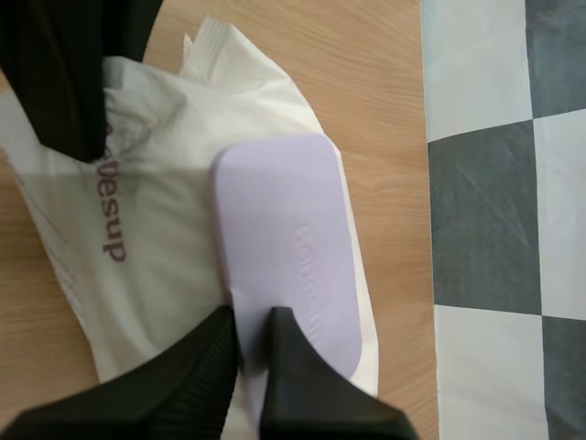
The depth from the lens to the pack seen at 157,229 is 109 mm.
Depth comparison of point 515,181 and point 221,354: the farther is point 515,181.
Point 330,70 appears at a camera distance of 262 mm.
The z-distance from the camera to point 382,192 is 292 mm.
